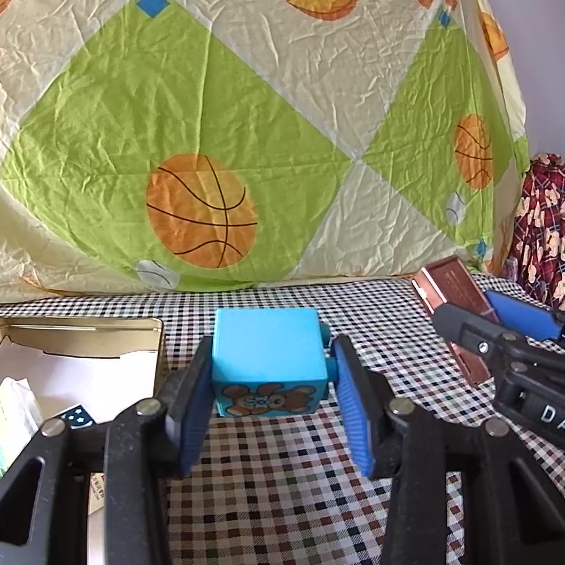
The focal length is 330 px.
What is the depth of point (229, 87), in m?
0.396
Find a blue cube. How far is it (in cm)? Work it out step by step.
Location: (270, 370)
Edge pixels: (213, 362), (326, 362)
Apparent span = 326 - 213 = 113 px
Real span ~ 3.7 cm
Depth = focal length * real span / apparent span = 330 * 3.7 / 113 = 10.8 cm
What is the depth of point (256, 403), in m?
0.108
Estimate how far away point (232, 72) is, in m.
0.391
